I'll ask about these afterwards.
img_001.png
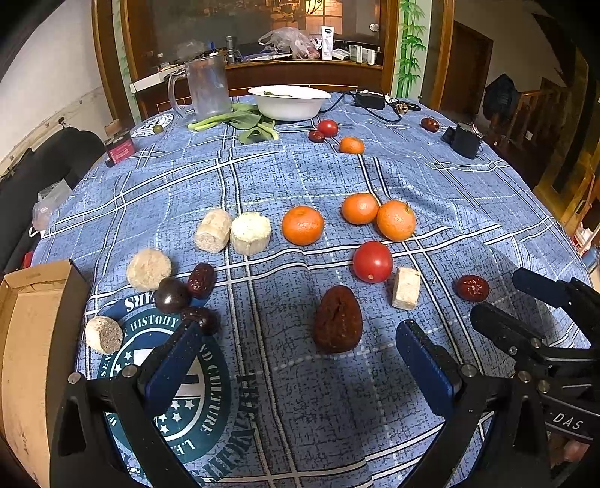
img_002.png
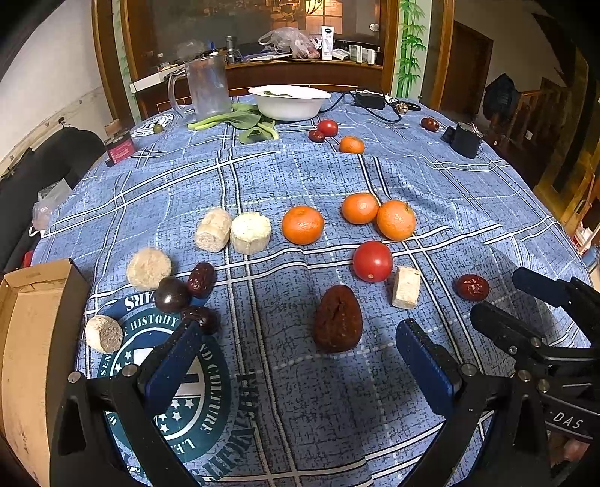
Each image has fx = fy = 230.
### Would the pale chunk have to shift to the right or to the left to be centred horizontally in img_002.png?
Left.

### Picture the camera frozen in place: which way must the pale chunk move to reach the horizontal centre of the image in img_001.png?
Left.

